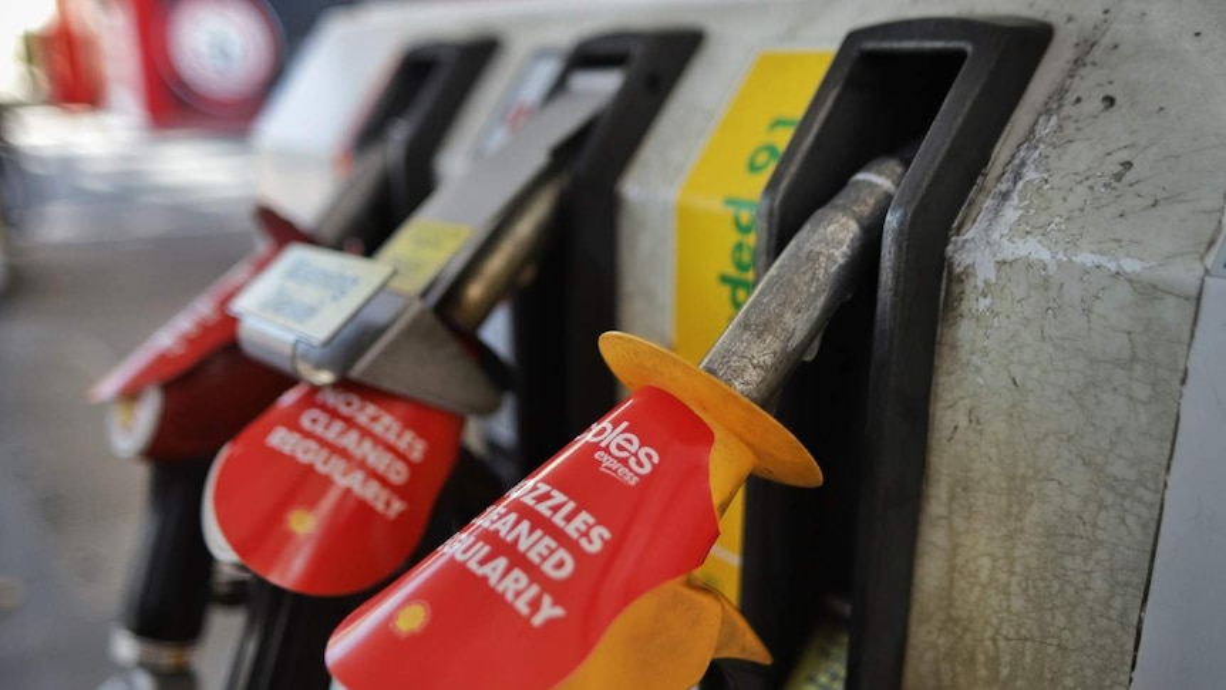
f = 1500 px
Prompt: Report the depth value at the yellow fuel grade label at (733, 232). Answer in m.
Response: That's 0.685 m.

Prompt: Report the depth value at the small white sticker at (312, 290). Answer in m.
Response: That's 0.703 m.

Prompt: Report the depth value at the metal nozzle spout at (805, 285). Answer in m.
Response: That's 0.575 m.

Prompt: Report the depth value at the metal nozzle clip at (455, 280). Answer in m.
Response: That's 0.715 m.

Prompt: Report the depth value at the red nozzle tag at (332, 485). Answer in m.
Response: That's 0.642 m.

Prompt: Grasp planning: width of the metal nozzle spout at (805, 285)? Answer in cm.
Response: Close to 2.8 cm.

